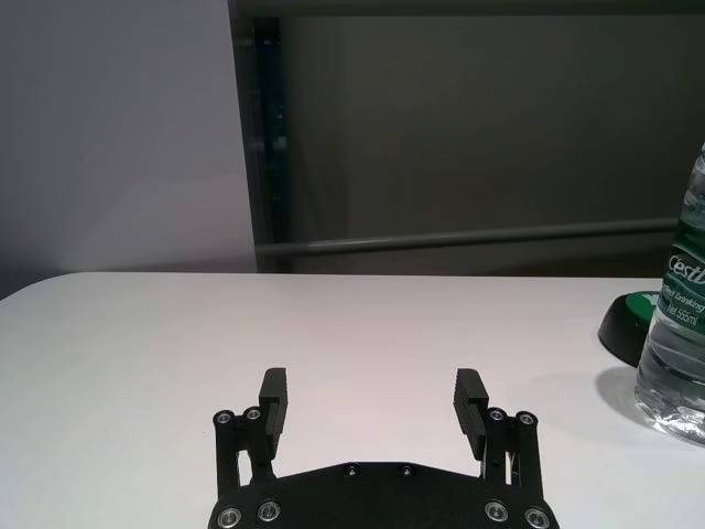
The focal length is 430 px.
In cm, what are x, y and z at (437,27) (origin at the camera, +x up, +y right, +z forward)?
(42.6, 15.9, 77.0)

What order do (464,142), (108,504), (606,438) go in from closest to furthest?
(108,504) < (606,438) < (464,142)

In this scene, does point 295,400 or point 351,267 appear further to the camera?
point 351,267

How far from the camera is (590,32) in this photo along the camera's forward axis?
0.79 metres

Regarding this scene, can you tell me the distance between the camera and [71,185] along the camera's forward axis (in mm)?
457

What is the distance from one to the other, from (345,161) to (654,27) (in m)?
0.62

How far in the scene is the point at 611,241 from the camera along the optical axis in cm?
94.3

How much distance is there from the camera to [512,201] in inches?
35.55

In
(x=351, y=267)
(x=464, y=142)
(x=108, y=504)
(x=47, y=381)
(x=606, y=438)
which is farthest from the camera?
(x=351, y=267)

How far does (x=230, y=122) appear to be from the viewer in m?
0.45

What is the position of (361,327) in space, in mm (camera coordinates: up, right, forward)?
(-54, 11, 368)

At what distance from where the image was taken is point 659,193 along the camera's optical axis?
2.965 feet

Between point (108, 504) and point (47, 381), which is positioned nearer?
point (108, 504)

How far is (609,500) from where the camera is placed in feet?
0.68

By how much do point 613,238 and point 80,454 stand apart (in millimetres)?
1025

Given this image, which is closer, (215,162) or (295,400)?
(295,400)

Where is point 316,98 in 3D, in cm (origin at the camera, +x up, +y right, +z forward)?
(31.2, -6.2, 81.4)

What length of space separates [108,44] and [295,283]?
292mm

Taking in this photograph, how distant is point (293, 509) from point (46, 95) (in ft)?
1.60

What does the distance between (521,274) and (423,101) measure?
44.5 cm

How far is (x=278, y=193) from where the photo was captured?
889mm

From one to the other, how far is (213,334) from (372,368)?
0.14 meters

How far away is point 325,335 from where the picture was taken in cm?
35.7
